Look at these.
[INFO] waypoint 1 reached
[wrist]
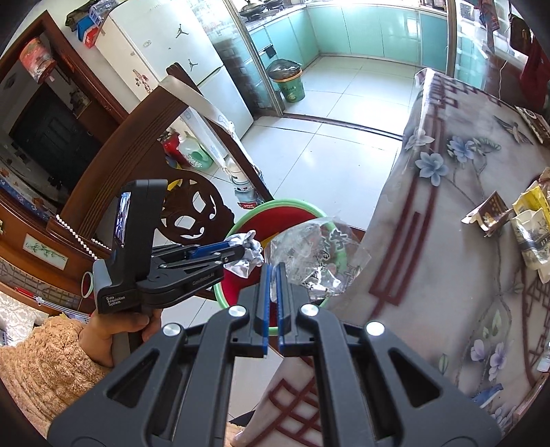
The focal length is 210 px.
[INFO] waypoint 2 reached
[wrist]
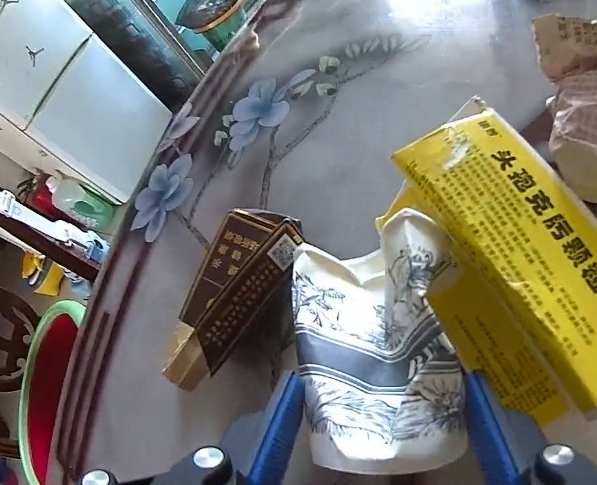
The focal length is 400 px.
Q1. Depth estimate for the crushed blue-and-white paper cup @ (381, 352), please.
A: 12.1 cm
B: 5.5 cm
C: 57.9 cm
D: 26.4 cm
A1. A

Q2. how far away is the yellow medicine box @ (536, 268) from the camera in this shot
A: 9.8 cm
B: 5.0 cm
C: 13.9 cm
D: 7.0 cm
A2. A

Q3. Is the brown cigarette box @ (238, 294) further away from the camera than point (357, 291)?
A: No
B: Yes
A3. B

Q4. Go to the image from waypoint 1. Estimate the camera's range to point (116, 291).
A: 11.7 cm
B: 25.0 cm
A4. A

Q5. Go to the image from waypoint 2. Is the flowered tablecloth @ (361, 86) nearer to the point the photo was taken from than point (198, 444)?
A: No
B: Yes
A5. A

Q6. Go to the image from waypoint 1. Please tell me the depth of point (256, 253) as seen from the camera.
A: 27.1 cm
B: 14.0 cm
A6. A

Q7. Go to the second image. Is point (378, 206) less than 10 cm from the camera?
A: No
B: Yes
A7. A

